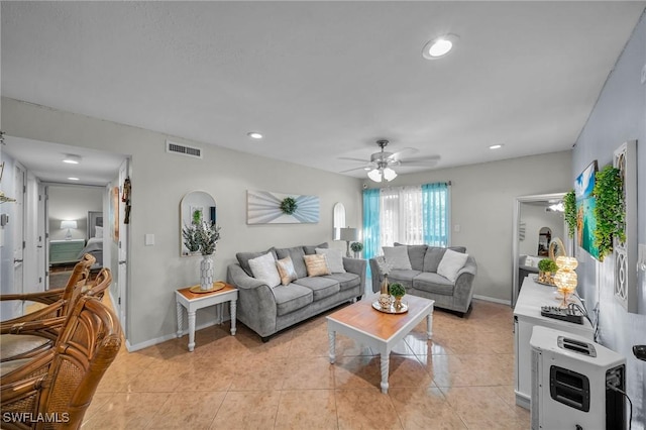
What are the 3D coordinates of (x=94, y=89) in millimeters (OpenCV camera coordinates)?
(-1786, -982, 1865)

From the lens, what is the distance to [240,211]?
3.54 m

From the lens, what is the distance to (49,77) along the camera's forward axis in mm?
1704

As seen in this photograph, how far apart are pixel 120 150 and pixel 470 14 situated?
319 cm

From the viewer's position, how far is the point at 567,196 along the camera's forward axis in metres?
2.76

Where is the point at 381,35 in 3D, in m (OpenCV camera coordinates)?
(0.32, -0.99, 1.32)

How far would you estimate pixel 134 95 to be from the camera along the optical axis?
6.43ft

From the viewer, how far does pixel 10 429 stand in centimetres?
83

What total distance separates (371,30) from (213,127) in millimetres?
2017

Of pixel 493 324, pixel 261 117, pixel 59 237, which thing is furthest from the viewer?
pixel 59 237

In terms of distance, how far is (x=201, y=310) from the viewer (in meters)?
3.16

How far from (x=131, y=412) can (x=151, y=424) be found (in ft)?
0.83

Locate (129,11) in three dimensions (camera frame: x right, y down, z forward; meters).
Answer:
(-0.95, -1.00, 1.17)

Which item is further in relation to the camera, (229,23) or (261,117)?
(261,117)

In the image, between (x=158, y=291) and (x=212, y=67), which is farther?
(x=158, y=291)

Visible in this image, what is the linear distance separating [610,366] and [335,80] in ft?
7.05

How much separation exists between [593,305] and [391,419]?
2.05m

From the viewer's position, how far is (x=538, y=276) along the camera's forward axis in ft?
9.29

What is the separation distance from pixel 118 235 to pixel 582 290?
579cm

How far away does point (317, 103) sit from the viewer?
210 centimetres

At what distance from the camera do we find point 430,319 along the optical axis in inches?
110

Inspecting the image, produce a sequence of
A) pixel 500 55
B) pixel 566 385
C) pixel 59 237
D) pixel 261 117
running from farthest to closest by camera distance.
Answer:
pixel 59 237
pixel 261 117
pixel 500 55
pixel 566 385

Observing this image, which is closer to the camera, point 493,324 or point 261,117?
point 261,117
